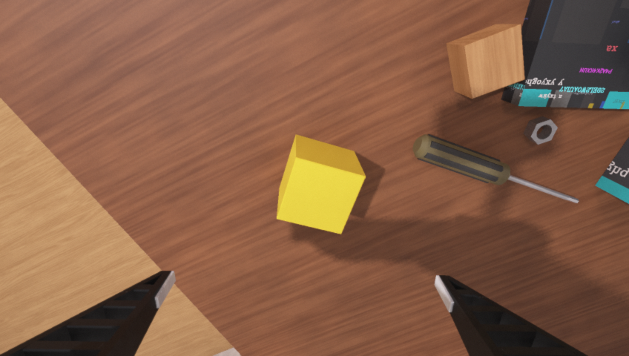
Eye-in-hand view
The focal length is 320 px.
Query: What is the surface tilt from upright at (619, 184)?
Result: Around 0 deg.
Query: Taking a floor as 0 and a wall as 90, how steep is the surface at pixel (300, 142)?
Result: Around 90 deg.
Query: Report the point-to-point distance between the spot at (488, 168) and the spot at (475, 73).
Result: Around 7cm.
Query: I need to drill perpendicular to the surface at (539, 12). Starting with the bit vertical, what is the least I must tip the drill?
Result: Around 90 deg.
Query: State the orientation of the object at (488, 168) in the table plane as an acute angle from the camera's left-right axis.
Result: Around 20 deg.
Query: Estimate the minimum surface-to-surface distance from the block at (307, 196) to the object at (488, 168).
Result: Around 4cm.
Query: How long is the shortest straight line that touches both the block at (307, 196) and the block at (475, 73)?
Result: Around 8cm.
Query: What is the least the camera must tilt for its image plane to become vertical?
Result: Around 64 deg.
